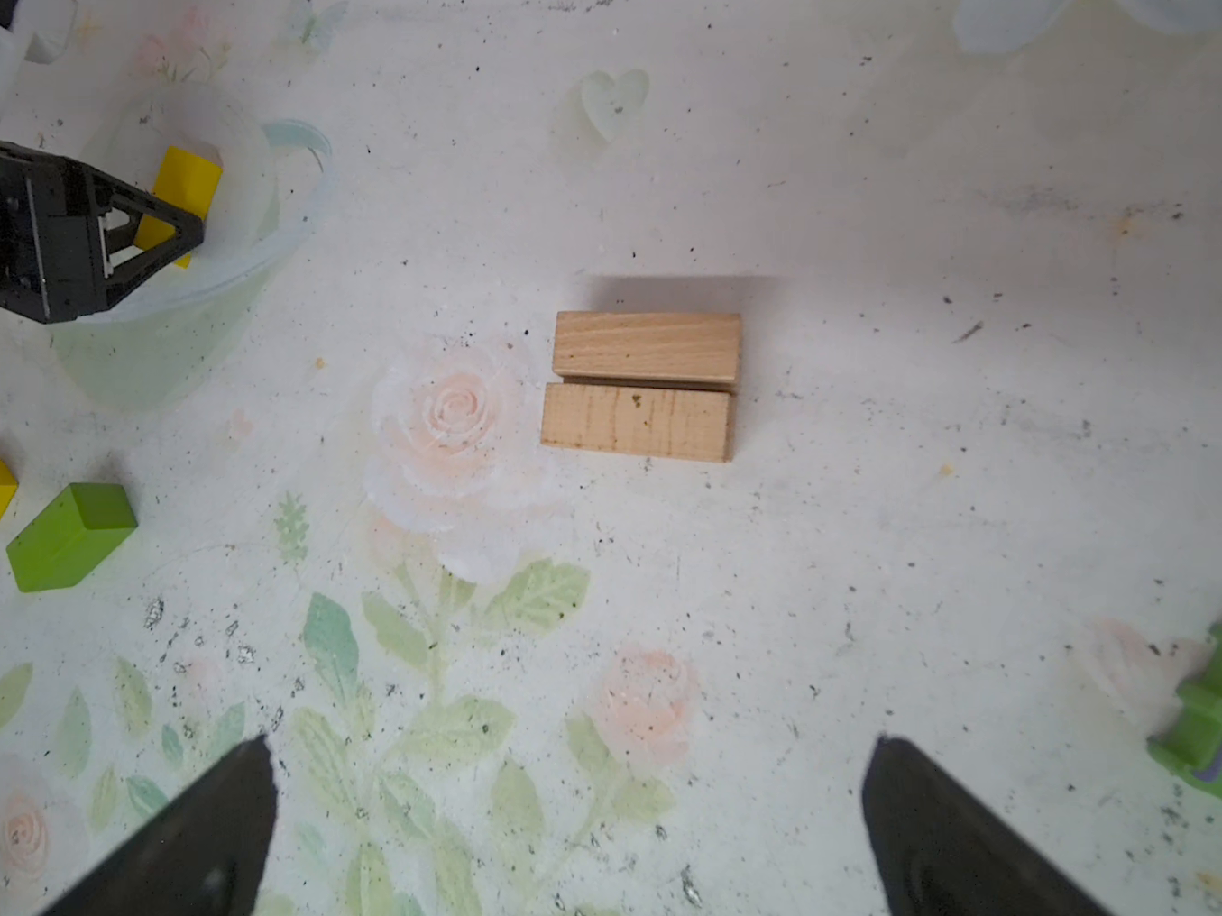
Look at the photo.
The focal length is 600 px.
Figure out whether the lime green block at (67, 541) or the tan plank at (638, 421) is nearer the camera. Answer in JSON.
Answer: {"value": "tan plank"}
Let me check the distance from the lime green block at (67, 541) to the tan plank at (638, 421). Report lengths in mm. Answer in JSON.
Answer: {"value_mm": 325}
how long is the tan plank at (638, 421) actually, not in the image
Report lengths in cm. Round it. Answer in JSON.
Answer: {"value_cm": 8}
